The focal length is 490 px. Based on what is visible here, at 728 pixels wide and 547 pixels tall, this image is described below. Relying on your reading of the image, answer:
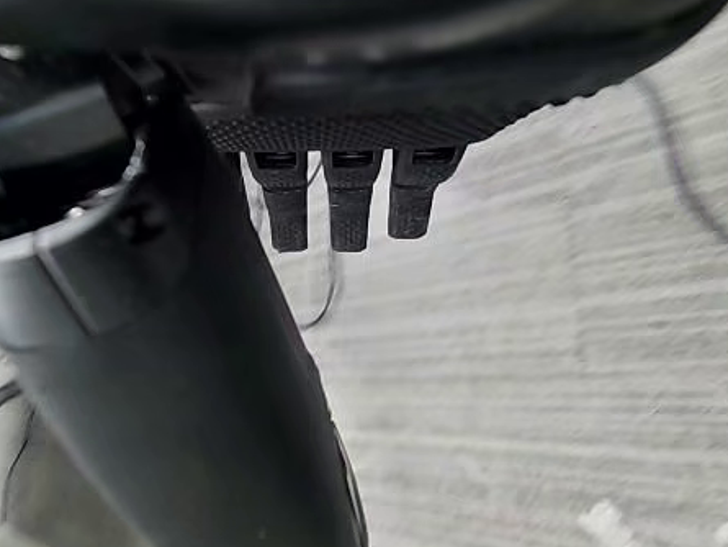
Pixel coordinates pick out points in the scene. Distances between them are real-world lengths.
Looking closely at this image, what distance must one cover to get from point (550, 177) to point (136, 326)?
2.248ft

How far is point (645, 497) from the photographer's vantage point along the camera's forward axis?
22.11 inches

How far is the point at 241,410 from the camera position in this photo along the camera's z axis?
0.192ft

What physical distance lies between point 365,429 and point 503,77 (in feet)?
2.551

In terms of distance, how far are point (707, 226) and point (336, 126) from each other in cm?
60.3

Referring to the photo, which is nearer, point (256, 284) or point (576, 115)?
point (256, 284)

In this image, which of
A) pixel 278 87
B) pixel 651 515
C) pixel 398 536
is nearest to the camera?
pixel 278 87

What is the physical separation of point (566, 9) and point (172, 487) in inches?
2.67

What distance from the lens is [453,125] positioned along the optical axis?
8.4 centimetres

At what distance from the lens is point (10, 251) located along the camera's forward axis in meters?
0.043

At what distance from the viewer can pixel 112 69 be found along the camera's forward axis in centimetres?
5.1

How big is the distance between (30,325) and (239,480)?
0.031m

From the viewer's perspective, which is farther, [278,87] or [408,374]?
[408,374]

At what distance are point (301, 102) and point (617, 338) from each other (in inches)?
24.45

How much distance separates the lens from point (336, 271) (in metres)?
0.866

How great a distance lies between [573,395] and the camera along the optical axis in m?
0.618

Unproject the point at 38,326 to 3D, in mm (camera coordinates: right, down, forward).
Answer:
(-33, 5, 47)

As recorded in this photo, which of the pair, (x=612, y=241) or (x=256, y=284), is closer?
(x=256, y=284)

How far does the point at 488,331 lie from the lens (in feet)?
2.268

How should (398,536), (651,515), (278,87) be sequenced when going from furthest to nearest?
1. (398,536)
2. (651,515)
3. (278,87)

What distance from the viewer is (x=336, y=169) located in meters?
0.133

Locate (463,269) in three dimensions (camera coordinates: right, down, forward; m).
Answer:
(0.140, -0.004, 0.723)

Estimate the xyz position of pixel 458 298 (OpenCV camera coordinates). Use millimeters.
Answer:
(133, 38, 723)
